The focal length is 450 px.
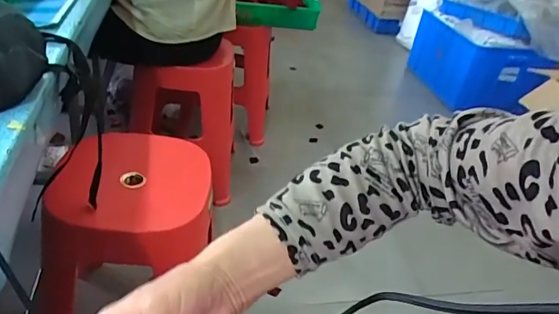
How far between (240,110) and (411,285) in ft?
3.001

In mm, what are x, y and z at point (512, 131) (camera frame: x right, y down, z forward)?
(148, -17, 296)

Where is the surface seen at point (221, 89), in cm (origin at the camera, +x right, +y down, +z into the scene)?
(-17.6, -20.1, 133.9)

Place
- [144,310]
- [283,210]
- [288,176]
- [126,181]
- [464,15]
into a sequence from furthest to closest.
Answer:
[464,15] > [288,176] > [126,181] > [283,210] > [144,310]

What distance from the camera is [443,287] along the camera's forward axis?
136.3 centimetres

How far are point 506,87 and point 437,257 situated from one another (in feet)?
3.874

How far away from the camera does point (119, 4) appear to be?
1178 mm

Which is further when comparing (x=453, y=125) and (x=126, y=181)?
(x=126, y=181)

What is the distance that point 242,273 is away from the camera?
320mm

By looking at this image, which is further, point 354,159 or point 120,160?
point 120,160

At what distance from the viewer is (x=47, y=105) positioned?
1.876 feet

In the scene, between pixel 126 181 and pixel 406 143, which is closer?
pixel 406 143

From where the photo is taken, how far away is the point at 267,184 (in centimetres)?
169.0

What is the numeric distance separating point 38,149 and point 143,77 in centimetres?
88.1

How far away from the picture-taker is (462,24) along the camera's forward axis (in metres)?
2.258

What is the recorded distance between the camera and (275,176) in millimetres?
1741

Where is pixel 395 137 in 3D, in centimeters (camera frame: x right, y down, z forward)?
(9.4, -1.6, 37.3)

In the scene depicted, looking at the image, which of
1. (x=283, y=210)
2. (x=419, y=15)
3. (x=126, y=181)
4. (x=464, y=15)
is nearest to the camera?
(x=283, y=210)

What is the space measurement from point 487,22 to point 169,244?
1.795 meters

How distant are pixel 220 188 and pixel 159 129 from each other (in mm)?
438

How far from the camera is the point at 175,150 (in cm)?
94.1

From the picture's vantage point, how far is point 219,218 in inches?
58.32

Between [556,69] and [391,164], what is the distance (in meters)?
2.053
